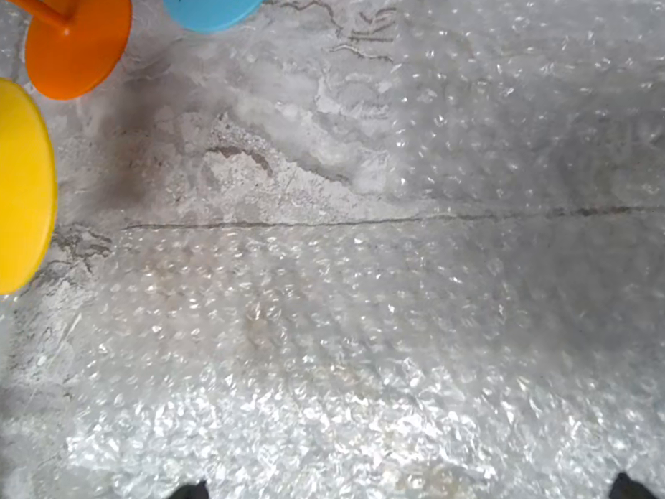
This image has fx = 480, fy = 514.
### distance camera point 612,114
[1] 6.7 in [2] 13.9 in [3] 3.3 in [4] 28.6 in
1

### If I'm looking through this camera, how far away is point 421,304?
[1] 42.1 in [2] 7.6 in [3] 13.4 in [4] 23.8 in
2

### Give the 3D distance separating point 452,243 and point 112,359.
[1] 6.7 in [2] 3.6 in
1

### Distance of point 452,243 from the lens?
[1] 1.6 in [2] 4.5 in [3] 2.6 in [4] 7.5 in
4

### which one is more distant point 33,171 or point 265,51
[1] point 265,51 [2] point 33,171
1

